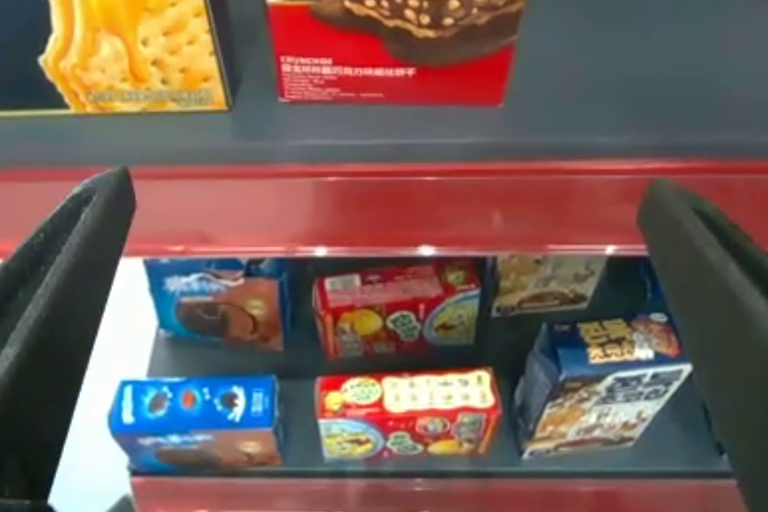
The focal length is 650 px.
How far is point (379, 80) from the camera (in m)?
0.244
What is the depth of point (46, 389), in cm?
9.0
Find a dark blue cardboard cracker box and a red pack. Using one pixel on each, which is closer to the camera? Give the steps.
Dark blue cardboard cracker box: at (190, 423), depth ≈ 47.8 cm
Red pack: at (398, 307), depth ≈ 54.0 cm
Compare the depths: 47.8 < 54.0
Closer to the camera: dark blue cardboard cracker box
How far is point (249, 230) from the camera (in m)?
0.254
